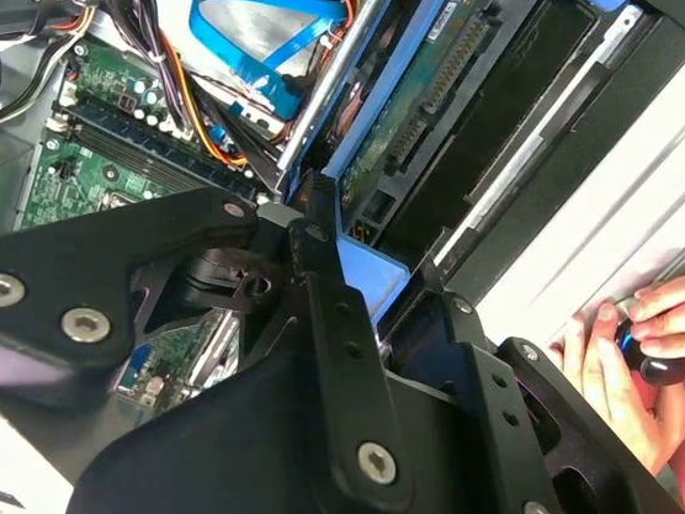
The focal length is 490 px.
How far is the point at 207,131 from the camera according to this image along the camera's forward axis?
0.294 m

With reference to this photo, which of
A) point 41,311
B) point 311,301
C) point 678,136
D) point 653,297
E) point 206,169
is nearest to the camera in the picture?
point 41,311

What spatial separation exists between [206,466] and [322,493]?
0.015m

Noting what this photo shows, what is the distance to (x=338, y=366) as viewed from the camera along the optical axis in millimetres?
78

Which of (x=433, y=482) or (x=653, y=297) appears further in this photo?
(x=653, y=297)

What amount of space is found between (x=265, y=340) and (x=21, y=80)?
33.2cm

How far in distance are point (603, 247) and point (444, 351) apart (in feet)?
1.155

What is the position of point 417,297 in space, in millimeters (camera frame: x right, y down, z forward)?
(21, 12, 140)

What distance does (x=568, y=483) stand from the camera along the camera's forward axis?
0.103 meters

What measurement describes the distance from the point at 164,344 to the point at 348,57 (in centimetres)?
32.8

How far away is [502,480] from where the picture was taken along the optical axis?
7.4cm

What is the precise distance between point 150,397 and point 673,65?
1.377ft

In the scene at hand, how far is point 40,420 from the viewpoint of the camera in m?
0.063

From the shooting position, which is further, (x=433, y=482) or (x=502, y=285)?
(x=502, y=285)

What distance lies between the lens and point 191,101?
0.905 ft

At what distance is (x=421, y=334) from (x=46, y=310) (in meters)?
0.088

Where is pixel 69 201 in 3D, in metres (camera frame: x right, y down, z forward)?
(-0.207, -0.042, 0.362)

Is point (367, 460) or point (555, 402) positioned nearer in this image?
point (367, 460)

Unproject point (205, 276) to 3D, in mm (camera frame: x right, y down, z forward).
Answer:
(-30, 4, 106)

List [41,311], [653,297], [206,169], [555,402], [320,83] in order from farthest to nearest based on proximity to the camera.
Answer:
[653,297] > [206,169] > [320,83] > [555,402] > [41,311]

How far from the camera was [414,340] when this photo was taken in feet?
0.426

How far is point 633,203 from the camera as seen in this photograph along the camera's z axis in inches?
15.28

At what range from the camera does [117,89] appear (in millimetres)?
321
